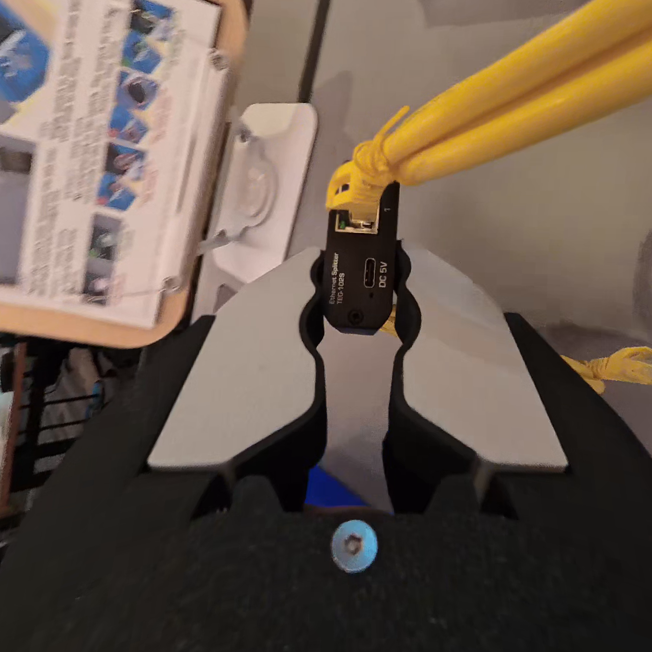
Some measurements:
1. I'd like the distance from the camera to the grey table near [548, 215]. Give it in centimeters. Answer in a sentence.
Looking through the camera, the grey table near [548, 215] is about 24.0 cm away.
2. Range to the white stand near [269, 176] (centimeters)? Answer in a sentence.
The camera is separated from the white stand near [269, 176] by 46.0 cm.
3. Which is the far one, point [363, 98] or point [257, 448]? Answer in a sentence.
Of point [363, 98] and point [257, 448], the camera is farther from point [363, 98].
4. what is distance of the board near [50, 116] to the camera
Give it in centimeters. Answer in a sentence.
The image puts the board near [50, 116] at a depth of 31.1 cm.
